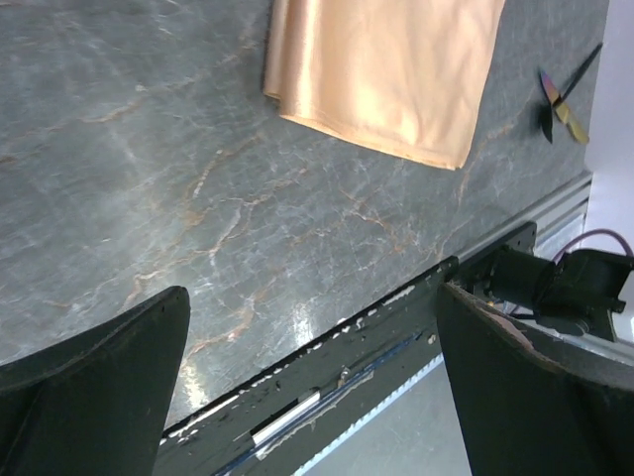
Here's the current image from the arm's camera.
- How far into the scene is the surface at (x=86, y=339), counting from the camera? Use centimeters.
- 9.5 cm.
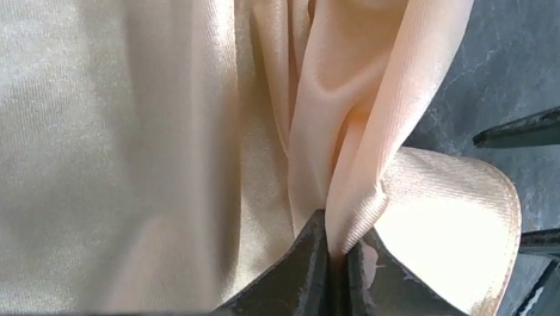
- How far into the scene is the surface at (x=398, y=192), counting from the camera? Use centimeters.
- 16.4 cm.
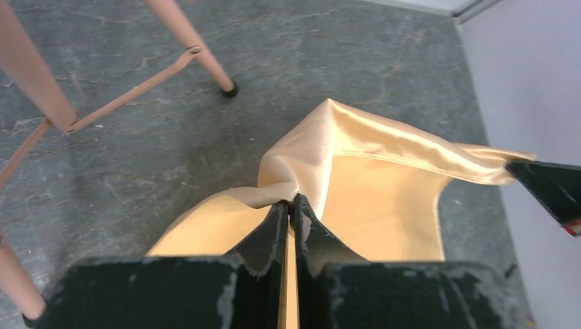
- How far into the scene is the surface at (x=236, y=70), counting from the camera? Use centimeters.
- 37.5 cm.
